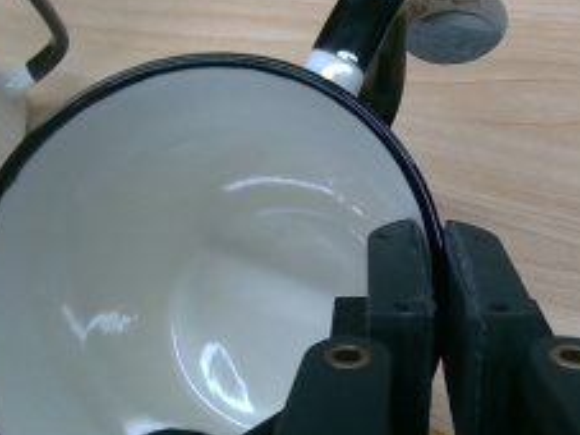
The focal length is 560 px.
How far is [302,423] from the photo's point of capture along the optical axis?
6.0cm

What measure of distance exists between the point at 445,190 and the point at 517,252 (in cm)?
3.6

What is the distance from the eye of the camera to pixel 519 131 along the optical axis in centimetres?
20.9

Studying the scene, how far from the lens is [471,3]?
246mm

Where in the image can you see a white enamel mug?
(187, 285)

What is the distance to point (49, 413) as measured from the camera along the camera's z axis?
0.429 ft

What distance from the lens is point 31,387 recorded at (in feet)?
0.426

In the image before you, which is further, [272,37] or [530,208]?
[272,37]

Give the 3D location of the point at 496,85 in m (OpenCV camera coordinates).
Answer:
(0.086, -0.055, 0.221)

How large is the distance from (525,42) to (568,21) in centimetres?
2.2

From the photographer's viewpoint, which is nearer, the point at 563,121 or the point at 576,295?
the point at 576,295

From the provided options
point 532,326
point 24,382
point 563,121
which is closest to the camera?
point 532,326

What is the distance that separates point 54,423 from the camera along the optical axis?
0.130 metres

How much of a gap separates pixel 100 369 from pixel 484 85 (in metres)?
0.175

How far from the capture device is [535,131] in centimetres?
20.7

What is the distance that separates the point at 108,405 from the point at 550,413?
112 millimetres

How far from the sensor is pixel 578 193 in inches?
7.53

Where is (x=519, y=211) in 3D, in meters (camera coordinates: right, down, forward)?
(0.085, -0.003, 0.194)
